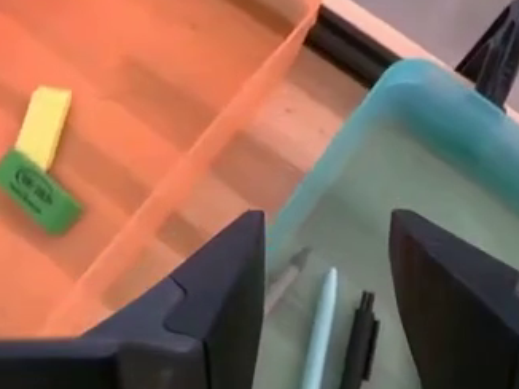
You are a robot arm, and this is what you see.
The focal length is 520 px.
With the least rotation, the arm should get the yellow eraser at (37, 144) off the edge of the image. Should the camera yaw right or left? right
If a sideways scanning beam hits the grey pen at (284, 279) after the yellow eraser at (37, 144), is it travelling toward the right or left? right
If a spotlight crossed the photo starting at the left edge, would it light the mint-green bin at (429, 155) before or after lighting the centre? after
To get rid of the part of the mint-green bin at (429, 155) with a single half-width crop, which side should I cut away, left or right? right
